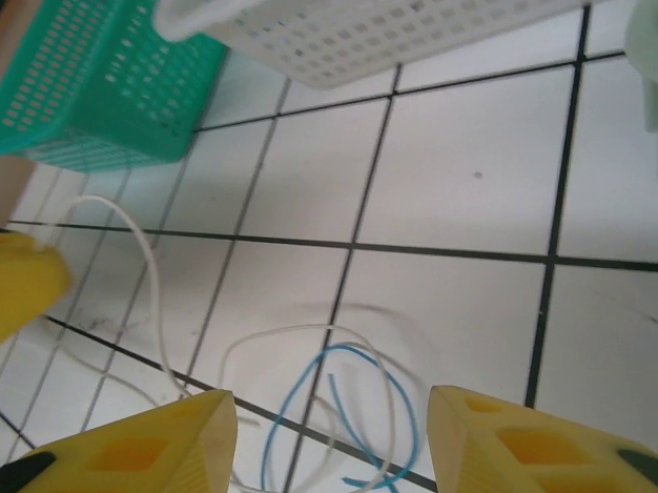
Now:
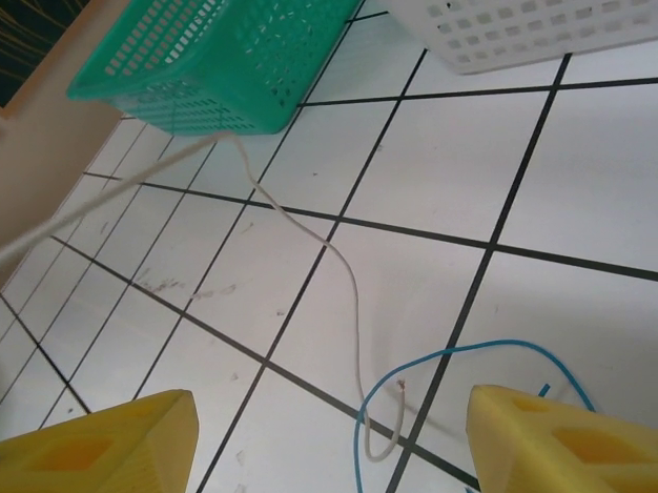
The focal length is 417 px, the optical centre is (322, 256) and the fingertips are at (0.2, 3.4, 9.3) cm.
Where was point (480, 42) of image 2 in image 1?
[321, 65]
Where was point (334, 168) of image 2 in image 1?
[227, 190]
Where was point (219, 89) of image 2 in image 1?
[108, 133]
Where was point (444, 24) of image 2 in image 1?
[284, 55]
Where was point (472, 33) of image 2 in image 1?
[311, 58]
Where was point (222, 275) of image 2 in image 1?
[144, 306]
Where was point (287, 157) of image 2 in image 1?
[188, 183]
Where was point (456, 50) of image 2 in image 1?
[305, 73]
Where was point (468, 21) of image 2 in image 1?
[302, 51]
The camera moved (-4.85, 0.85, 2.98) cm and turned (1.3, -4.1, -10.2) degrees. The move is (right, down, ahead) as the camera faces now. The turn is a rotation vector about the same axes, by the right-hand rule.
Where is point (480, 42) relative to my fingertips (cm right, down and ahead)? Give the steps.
Same point in image 1: (321, 65)
Lens distortion: small
Corrected for the turn = (321, 65) rotated by (-1.3, 4.1, 10.2) degrees = (383, 81)
Parallax in x = 383 − 480 = -97 px
Pixels from centre = 383 − 322 = 61 px
Depth = (focal length × move right − pixels from centre × move ahead) / parallax = (417 × (-4.85) − 61 × 2.98) / (-97) = (-2022.45 − 181.78) / (-97) = -2204.23 / (-97) = 22.7 cm
Right of the camera ≈ 8.7 cm
Down from the camera ≈ -11.8 cm
Offset = (right, down, depth) − fingertips = (8.7, -11.8, 22.7) − (0.2, 3.4, 9.3) = (8.5, -15.2, 13.4) cm
Between the fingers? no
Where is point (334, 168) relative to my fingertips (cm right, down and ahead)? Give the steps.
Same point in image 1: (227, 190)
Lens distortion: small
Corrected for the turn = (227, 190) rotated by (-1.3, 4.1, 10.2) degrees = (270, 188)
Parallax in x = 270 − 334 = -64 px
Pixels from centre = 270 − 322 = -52 px
Depth = (focal length × move right − pixels from centre × move ahead) / parallax = (417 × (-4.85) − (-52) × 2.98) / (-64) = (-2022.45 − (-154.96)) / (-64) = -1867.49 / (-64) = 29.2 cm
Right of the camera = (x − centre x) × depth / focal length = (334 − 322) × 29.2 / 417 = 0.8 cm
Down from the camera = (y − centre y) × depth / focal length = (168 − 256) × 29.2 / 417 = -6.2 cm
Offset = (right, down, depth) − fingertips = (0.8, -6.2, 29.2) − (0.2, 3.4, 9.3) = (0.6, -9.6, 19.9) cm
Between the fingers? no
